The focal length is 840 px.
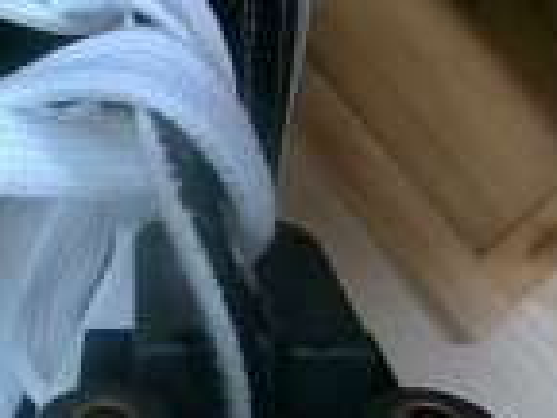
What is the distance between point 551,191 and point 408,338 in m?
0.074

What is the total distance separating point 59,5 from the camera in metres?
0.108

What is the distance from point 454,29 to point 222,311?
266 millimetres

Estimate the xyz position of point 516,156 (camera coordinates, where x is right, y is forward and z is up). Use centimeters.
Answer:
(8.2, 31.9, 1.8)

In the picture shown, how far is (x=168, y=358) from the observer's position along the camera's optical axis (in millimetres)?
80

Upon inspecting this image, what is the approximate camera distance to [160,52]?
0.309 feet

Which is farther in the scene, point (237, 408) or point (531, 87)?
point (531, 87)

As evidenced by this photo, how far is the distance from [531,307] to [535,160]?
53mm

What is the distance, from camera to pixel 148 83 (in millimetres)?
91

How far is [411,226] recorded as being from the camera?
0.992 feet

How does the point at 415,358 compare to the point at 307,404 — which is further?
the point at 415,358

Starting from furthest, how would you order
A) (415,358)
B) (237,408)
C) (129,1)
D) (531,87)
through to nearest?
1. (531,87)
2. (415,358)
3. (129,1)
4. (237,408)

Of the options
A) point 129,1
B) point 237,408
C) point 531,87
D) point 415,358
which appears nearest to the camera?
point 237,408

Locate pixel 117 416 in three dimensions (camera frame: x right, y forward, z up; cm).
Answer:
(-1.4, 7.3, -1.8)

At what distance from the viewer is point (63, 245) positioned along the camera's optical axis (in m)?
0.118

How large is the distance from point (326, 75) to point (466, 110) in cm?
5.2

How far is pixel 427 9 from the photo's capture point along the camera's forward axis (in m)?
0.329

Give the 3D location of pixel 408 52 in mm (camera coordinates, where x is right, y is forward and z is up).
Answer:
(45, 323, 57)

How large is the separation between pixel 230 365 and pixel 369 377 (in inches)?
0.52

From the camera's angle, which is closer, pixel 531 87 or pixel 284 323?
pixel 284 323

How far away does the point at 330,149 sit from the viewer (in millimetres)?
305

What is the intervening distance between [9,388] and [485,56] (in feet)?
0.824

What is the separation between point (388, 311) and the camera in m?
0.299
